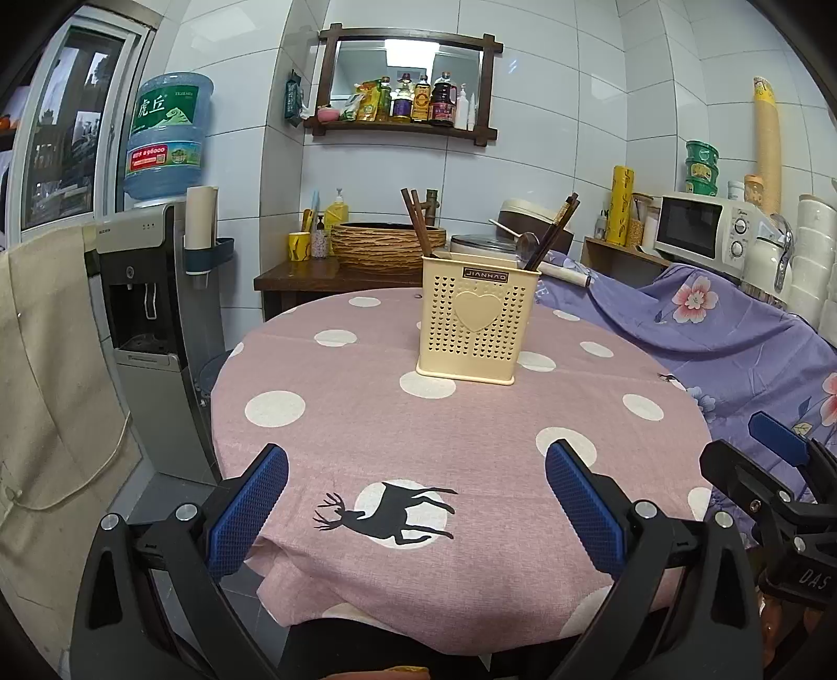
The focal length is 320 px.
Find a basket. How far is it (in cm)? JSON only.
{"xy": [477, 301], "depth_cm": 37.8}
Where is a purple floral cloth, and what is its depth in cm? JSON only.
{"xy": [687, 329], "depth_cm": 65.7}
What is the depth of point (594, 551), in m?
0.067
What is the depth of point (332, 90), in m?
1.000
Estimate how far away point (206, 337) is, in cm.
87.3
